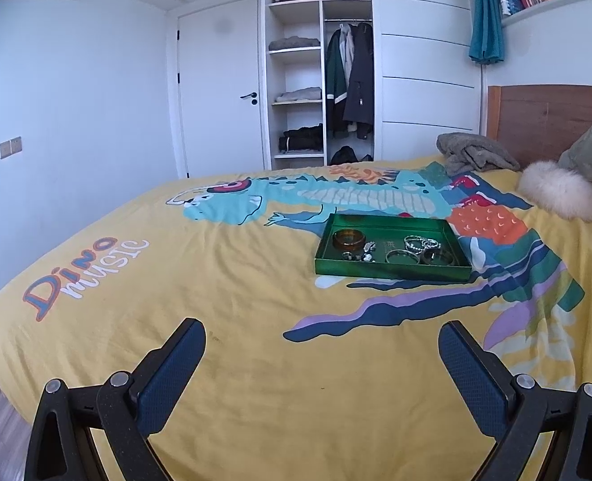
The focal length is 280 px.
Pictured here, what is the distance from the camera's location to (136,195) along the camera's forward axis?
2.070 m

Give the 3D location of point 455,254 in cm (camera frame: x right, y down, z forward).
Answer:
(34.7, 3.1, 53.0)

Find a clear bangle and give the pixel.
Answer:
(402, 257)

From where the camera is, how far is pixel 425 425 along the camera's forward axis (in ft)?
0.763

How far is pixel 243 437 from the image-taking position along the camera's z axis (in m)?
0.249

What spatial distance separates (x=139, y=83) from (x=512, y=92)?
8.916ft

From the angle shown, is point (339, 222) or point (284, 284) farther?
point (339, 222)

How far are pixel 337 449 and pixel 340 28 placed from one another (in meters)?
2.140

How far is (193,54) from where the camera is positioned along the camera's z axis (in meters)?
2.047

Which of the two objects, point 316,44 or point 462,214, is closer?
point 462,214

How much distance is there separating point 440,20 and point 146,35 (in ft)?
7.907

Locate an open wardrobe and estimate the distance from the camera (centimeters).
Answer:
(320, 51), 152.1 centimeters

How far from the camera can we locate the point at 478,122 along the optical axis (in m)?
1.423

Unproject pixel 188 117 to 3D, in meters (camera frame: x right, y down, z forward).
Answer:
(-1.067, -1.187, 2.350)

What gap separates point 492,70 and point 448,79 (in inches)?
12.74

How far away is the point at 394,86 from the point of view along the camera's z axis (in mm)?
1454

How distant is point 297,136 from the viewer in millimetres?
1882

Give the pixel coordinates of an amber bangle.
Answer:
[349,239]

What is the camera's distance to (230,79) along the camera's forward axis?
212.3 centimetres

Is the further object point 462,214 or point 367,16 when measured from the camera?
point 367,16

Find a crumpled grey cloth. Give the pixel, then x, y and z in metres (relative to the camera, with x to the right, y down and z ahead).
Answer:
[474, 152], at (0.663, -0.335, 0.839)
